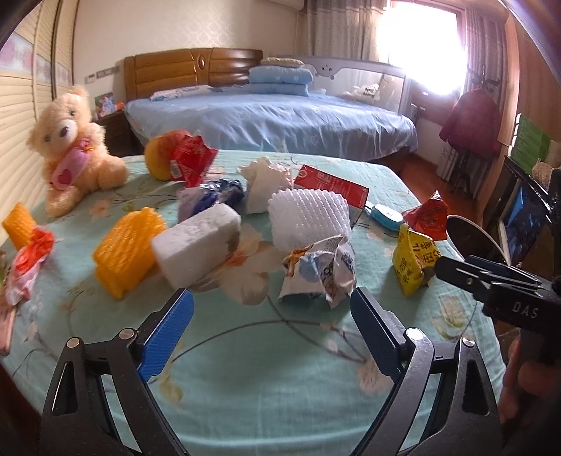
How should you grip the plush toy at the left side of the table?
Gently, around its soft body
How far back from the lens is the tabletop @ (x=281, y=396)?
0.112 meters
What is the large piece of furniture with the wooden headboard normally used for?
Sleeping
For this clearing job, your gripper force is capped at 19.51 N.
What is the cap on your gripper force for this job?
19.51 N
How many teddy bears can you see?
One
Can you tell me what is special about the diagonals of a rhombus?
They cross at right angles and bisect each other.
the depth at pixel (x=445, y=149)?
1.652 meters
